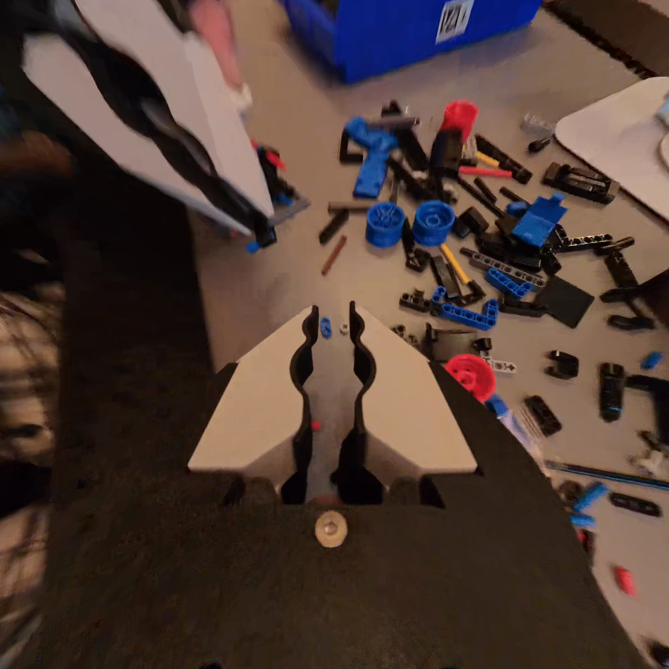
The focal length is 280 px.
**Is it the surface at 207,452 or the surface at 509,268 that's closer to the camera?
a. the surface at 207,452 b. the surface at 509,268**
a.

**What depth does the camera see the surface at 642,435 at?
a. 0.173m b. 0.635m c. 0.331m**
a.

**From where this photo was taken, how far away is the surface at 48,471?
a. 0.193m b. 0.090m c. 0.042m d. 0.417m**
a.

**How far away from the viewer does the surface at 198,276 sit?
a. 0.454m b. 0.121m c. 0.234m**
c.

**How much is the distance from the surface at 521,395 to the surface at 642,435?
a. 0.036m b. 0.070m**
b.

